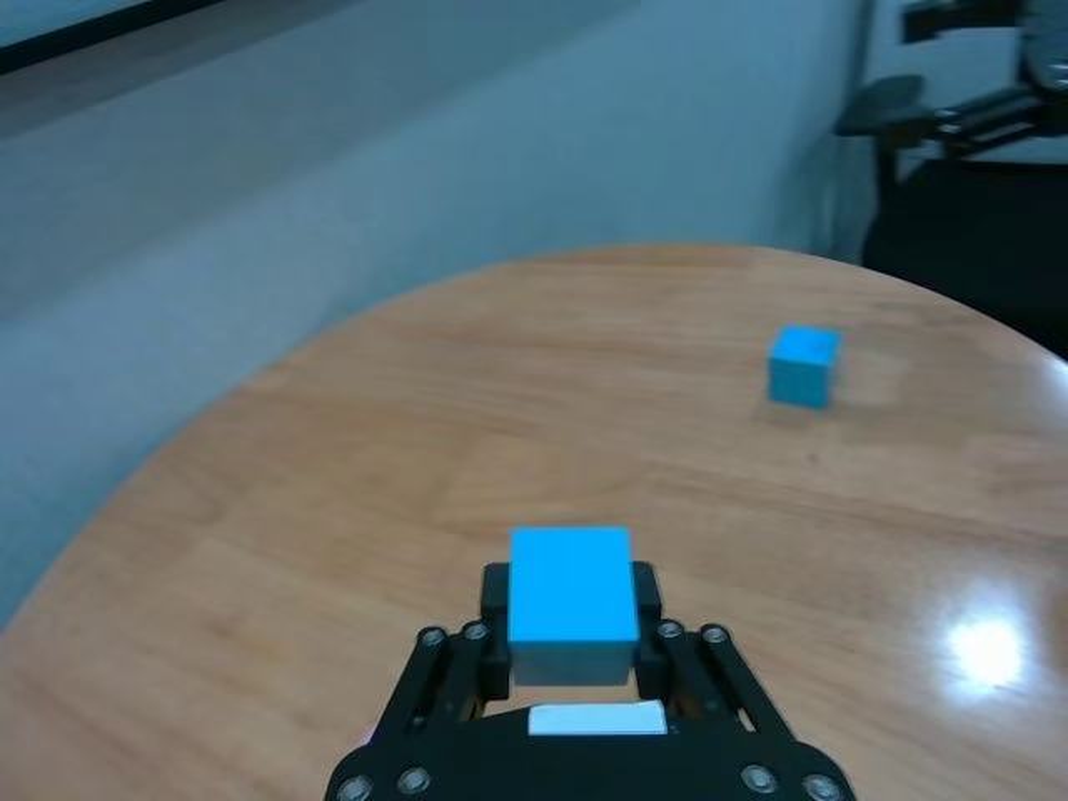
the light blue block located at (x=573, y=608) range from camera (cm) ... 14.9
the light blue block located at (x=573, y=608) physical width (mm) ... 28
